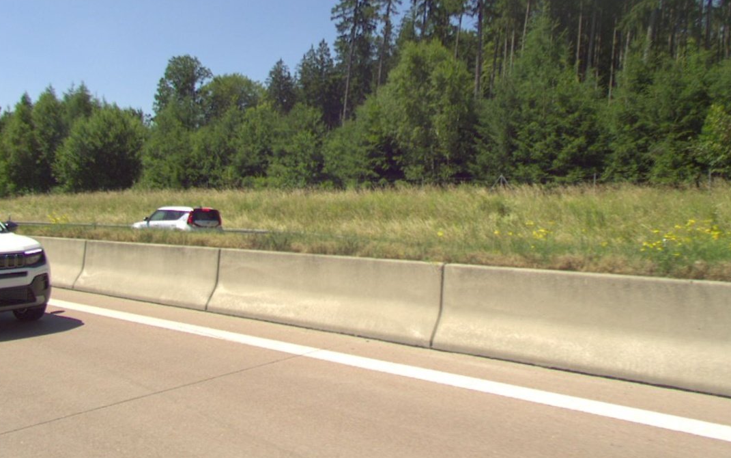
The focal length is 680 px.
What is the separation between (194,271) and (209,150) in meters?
53.0

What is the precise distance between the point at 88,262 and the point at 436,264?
21.9 feet

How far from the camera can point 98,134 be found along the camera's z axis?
66107 mm

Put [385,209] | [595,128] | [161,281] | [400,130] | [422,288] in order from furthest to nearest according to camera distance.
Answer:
[400,130]
[595,128]
[385,209]
[161,281]
[422,288]

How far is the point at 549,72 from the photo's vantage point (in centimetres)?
4433

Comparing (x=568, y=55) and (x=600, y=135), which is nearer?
(x=600, y=135)

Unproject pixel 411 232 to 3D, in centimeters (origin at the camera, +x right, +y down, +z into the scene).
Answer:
(218, 12, 3319)

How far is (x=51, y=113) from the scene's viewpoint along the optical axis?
2923 inches

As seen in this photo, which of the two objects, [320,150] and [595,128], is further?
[320,150]

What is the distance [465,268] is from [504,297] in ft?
1.70

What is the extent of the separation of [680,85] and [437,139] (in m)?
14.3

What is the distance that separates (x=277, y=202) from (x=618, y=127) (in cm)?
2046

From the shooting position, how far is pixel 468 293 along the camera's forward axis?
6.77 metres

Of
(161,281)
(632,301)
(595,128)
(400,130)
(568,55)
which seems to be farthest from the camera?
(400,130)

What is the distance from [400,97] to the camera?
44.4 metres

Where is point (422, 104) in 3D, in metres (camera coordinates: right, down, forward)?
(3.74, -8.06, 45.45)

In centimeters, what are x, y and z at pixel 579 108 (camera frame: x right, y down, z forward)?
(1221, -672, 3964)

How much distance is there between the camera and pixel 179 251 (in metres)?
9.61

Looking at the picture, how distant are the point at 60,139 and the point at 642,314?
256ft

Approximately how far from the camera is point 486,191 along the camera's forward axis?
136ft

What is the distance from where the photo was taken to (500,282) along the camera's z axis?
6.60 meters

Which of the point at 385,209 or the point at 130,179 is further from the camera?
the point at 130,179

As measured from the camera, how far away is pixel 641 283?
5890mm
